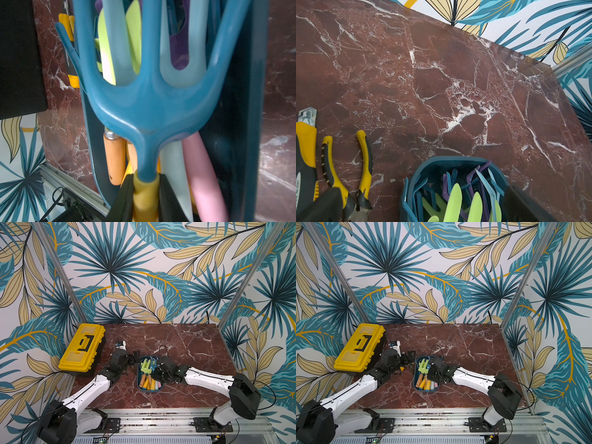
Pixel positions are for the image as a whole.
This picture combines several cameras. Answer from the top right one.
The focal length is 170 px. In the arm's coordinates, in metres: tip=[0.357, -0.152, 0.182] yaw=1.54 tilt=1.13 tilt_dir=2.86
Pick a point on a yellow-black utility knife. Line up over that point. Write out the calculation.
Yellow-black utility knife: pixel (299, 169)
Where the gripper would land: (362, 209)
Offset right in the picture ≈ -0.077 m
Offset up in the picture ≈ 0.033 m
Picture right, in the arm's axes = (cos(yaw), sin(yaw)) = (cos(1.54), sin(1.54)) = (0.031, 1.000)
Picture up, in the arm's axes = (-sin(yaw), cos(yaw)) = (-1.000, 0.031)
Move = offset right × picture right + offset up × picture up = -0.077 × (0.031, 1.000) + 0.033 × (-1.000, 0.031) = (-0.035, -0.076) m
Target = tip + move = (0.357, -0.152) + (-0.035, -0.076) = (0.322, -0.228) m
Length of the move = √((-0.035)² + (-0.076)²) = 0.084 m
Lined up to begin with (within 0.02 m)? 0.084 ≥ 0.02, so no
